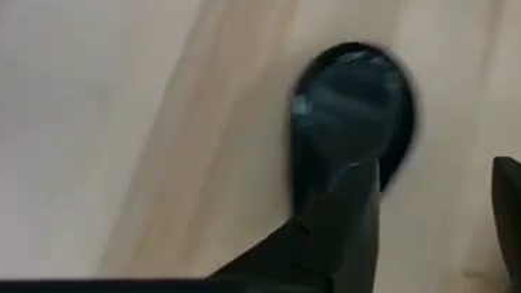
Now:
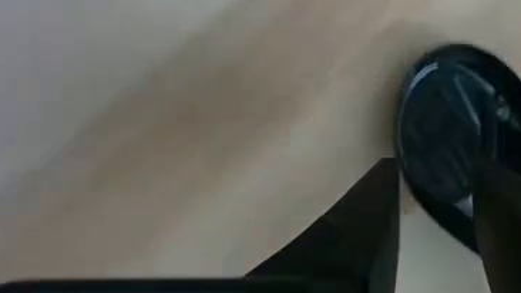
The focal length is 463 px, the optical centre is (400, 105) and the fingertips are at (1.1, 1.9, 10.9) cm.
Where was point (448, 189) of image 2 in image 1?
[378, 150]
